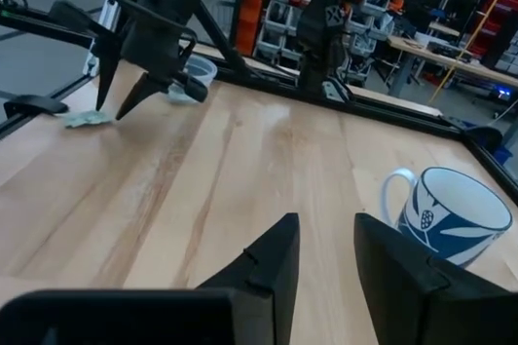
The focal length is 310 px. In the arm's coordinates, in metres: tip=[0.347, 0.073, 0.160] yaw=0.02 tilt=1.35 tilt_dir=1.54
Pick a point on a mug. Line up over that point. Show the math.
Mug: at (454, 223)
Going straight down, the gripper lands: below the image
Gap right in the image ≈ 0.140 m
Gap up in the image ≈ 0.109 m
Image right, in the arm's axes = (cos(yaw), sin(yaw)) = (cos(0.02), sin(0.02)) = (1.000, 0.020)
Image up, in the arm's axes = (-sin(yaw), cos(yaw)) = (-0.020, 1.000)
Move = gap right · image right + gap up · image up = 0.140 · (1.000, 0.020) + 0.109 · (-0.020, 1.000) = (0.138, 0.112) m
New position = tip + move = (0.347, 0.073) + (0.138, 0.112) = (0.485, 0.185) m
Length of the move = √(0.138² + 0.112²) = 0.178 m
Lined up already (within 0.02 m)? 0.178 ≥ 0.02, so no
